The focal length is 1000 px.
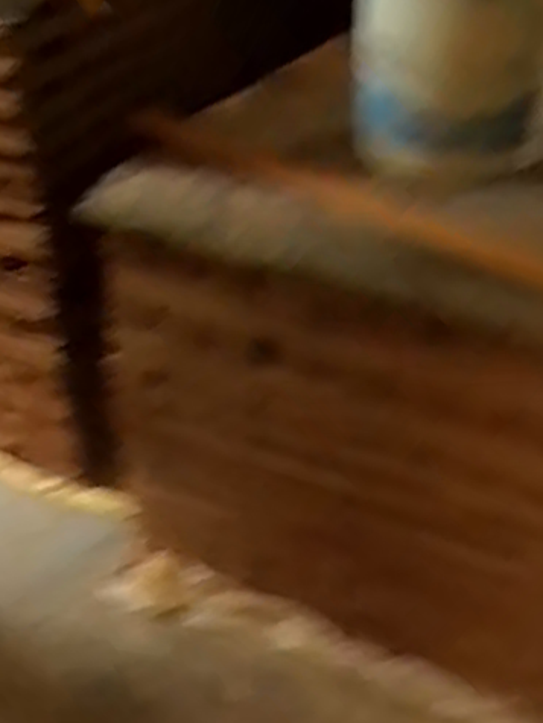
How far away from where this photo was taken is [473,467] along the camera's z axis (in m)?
1.316

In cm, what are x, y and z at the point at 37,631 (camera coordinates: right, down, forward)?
(-39.5, 45.5, 163.8)

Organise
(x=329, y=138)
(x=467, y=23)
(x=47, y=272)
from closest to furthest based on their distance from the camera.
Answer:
(x=467, y=23), (x=329, y=138), (x=47, y=272)

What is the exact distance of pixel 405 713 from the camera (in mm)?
1429

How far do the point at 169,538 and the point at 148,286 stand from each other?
1.564 ft

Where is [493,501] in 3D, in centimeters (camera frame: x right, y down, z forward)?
(29.5, 18.9, 133.7)

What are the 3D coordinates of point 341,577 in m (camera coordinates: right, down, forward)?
(0.105, 0.327, 1.492)

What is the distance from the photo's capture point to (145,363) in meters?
1.426

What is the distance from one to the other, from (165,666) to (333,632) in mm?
270

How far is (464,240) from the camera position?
122.5cm

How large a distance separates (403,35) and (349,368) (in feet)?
1.390

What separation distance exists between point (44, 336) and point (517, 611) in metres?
0.924

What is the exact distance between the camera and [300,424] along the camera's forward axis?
1392mm

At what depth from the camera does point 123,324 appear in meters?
1.389

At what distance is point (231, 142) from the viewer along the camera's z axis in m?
1.437

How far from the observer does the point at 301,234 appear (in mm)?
1256

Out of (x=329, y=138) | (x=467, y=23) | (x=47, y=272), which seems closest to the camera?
(x=467, y=23)

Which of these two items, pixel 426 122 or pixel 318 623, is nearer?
pixel 426 122

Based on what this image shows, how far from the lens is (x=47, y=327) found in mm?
1787

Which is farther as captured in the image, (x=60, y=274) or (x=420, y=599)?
(x=60, y=274)

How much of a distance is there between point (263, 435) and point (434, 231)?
376mm

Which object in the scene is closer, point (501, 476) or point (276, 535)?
point (501, 476)

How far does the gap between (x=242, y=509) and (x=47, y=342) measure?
0.491m
